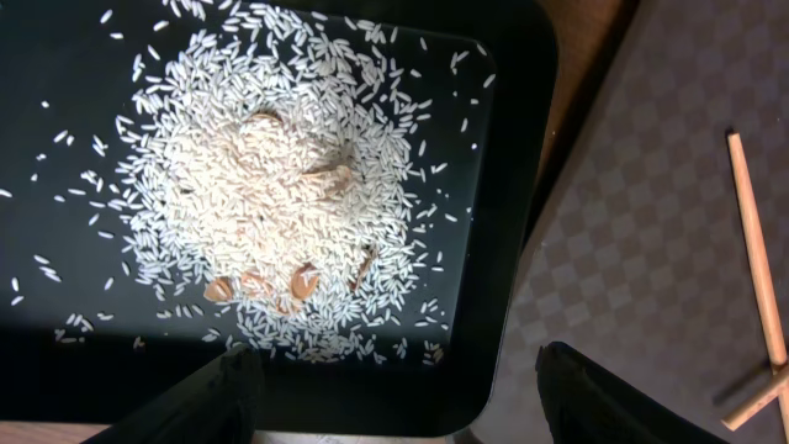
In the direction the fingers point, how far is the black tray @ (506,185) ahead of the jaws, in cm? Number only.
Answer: 9.3
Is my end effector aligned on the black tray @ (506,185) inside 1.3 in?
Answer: No.
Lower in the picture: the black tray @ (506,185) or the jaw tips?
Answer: The jaw tips.
